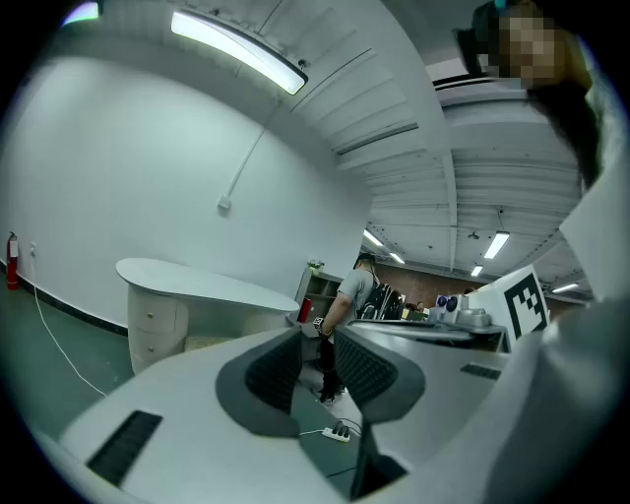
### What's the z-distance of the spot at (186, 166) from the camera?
About 83.3 centimetres.

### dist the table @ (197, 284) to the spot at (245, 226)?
About 65.4 centimetres.

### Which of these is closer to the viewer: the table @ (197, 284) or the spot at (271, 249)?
The table @ (197, 284).

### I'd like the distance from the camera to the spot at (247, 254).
About 126.2 centimetres.

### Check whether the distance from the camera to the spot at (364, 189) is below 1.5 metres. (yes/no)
No.

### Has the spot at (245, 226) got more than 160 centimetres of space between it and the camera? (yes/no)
No.

